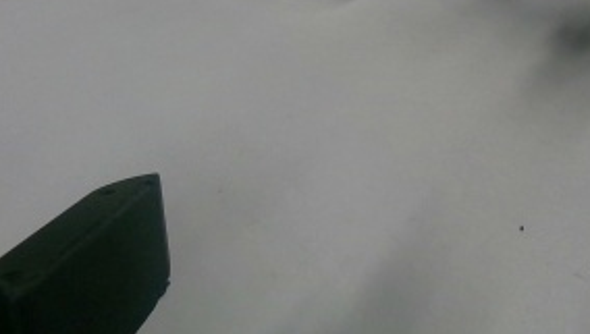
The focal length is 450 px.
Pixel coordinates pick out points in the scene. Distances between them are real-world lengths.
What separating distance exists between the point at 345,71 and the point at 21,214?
0.156 meters

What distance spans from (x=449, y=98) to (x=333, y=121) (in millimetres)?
72

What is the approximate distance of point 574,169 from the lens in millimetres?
221

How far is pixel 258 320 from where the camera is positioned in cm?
15.2

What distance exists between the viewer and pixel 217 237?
16.7 cm

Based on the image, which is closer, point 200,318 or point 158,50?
point 200,318

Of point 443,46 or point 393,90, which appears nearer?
point 393,90

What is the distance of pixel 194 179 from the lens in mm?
181

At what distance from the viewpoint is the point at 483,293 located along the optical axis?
0.170 m

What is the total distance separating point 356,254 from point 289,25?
14.1cm

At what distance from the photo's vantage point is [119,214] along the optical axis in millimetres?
76

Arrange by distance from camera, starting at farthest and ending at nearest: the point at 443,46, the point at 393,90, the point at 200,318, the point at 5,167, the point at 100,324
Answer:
the point at 443,46 → the point at 393,90 → the point at 5,167 → the point at 200,318 → the point at 100,324

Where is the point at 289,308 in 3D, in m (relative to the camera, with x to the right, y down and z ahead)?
(-0.001, 0.048, 0.156)

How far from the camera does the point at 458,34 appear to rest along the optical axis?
0.278m

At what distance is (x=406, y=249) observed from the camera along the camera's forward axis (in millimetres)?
176

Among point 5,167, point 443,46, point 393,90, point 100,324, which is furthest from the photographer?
point 443,46

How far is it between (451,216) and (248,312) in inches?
3.74

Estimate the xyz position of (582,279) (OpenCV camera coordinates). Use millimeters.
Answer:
(122, 48, 180)

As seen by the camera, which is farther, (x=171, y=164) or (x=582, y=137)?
(x=582, y=137)

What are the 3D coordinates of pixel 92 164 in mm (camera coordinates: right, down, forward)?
(-75, -1, 178)

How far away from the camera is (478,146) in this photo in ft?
0.718

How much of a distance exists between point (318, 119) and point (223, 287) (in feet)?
0.299

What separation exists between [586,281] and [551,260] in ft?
0.054
